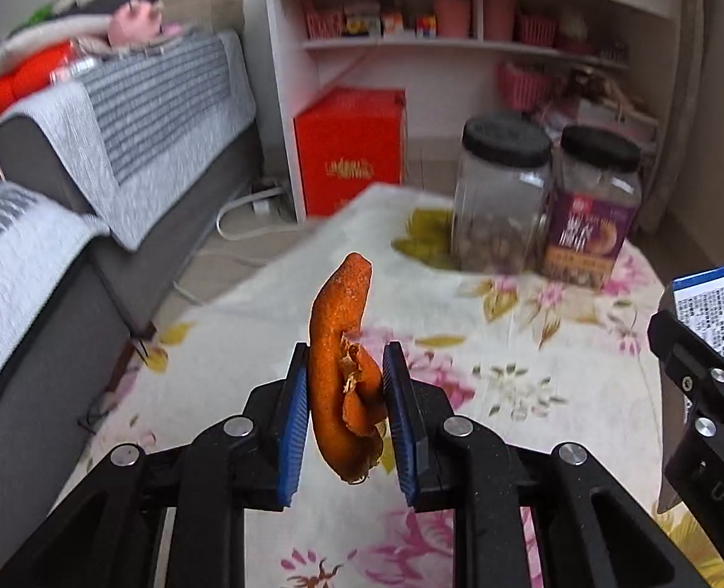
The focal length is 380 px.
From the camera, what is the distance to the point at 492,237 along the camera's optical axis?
0.39 m

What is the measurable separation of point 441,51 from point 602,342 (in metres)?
1.05

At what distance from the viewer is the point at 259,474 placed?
6.8 cm

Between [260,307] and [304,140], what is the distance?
59.6 centimetres

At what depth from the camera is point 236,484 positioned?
65mm

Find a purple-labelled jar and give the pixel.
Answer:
[595, 213]

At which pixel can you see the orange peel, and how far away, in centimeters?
(342,379), 10.2 centimeters

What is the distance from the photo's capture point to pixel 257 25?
938mm

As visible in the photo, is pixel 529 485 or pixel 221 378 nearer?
pixel 529 485

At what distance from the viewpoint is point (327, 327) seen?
4.20 inches

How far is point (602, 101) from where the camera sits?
0.70 m

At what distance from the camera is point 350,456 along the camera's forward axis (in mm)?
99

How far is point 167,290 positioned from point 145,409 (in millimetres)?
529

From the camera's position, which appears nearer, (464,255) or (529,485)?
(529,485)

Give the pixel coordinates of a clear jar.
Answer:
(503, 201)

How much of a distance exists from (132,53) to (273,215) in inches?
23.85

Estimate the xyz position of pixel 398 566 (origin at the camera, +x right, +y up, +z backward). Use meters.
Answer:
(0.027, -0.189, -0.211)

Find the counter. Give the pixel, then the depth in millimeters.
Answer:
(479, 379), 325 millimeters

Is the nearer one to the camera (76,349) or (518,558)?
(518,558)

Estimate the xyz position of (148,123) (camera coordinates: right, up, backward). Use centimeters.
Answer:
(-41.7, 32.6, -59.7)

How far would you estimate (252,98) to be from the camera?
3.324 feet

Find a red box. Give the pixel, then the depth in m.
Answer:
(350, 152), 0.887 m

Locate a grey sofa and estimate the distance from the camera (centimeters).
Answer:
(49, 225), 38.5 centimeters
